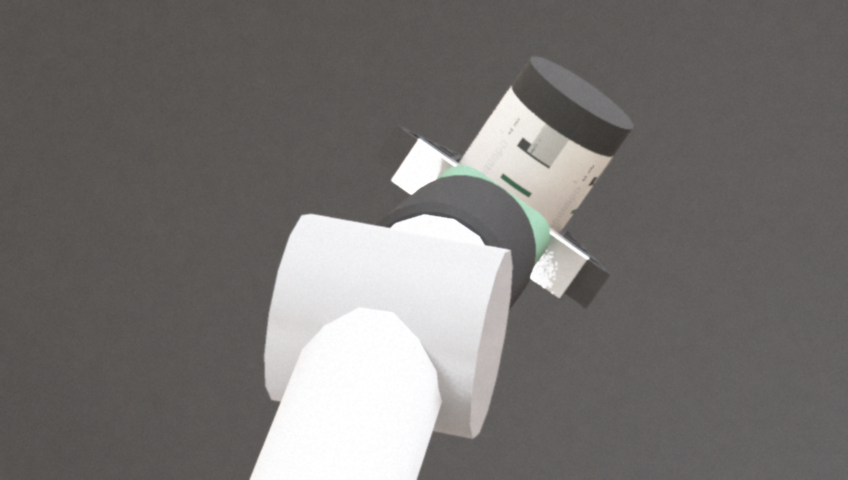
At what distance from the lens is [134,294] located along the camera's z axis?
2.136 m

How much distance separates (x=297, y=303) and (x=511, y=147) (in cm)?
25.3

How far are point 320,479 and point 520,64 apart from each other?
1581 millimetres

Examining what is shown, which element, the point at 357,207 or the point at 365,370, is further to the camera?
the point at 357,207

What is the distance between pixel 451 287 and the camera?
786 mm

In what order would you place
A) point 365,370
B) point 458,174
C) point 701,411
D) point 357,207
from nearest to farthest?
point 365,370 → point 458,174 → point 701,411 → point 357,207

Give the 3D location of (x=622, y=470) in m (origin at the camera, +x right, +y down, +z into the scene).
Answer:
(0.169, 0.197, 2.015)

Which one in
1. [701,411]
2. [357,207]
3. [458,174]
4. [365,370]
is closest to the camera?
[365,370]

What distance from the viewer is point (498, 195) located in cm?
92.3

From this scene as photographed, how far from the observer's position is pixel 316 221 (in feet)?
2.656

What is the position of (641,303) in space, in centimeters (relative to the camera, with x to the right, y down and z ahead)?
(19.5, 5.7, 211.5)

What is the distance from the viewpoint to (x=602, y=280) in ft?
3.294

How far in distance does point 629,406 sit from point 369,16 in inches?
20.09

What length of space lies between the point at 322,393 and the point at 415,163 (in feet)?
0.864

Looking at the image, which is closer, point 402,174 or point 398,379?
point 398,379

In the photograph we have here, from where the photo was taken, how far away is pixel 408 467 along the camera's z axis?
2.470ft

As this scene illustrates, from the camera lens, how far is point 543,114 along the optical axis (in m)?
1.014

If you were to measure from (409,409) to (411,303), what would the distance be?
0.040 metres

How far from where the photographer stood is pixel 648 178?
2.197 metres

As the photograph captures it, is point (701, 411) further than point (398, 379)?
Yes

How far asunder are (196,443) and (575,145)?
42.56 inches

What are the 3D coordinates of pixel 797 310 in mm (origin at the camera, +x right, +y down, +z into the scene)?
(333, 63, 2106)

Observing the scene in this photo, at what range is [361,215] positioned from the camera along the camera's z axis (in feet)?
7.156
